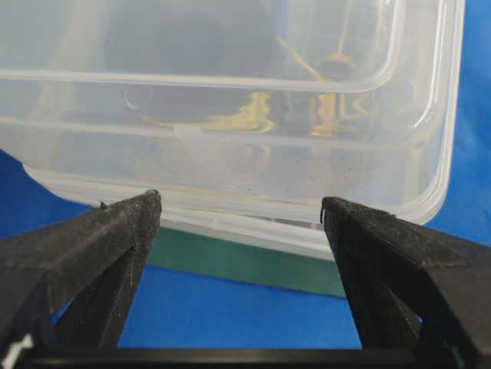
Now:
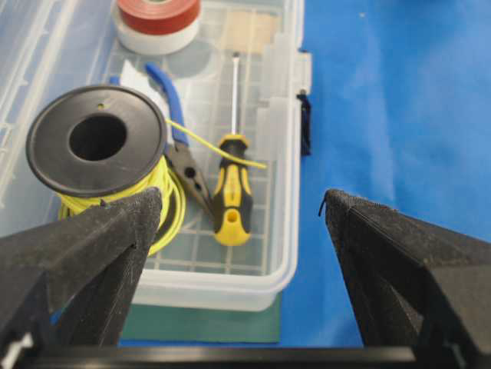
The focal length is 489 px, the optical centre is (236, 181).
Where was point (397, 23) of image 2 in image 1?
out of view
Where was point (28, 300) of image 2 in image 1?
on the gripper
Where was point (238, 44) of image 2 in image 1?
out of view
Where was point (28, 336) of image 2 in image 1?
on the gripper
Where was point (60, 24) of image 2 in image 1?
out of view
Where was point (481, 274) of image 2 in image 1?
on the gripper
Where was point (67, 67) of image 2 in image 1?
out of view
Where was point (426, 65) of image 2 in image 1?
out of view
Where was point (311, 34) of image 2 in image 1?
out of view
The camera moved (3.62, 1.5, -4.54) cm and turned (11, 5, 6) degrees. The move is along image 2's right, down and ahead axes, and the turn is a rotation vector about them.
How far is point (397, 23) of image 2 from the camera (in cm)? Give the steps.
Match in image 1: out of view, so can't triangulate
Estimated depth: about 48.3 cm
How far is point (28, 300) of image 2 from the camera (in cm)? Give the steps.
Match in image 1: it moves with the camera, so can't triangulate
Estimated depth: about 8.9 cm
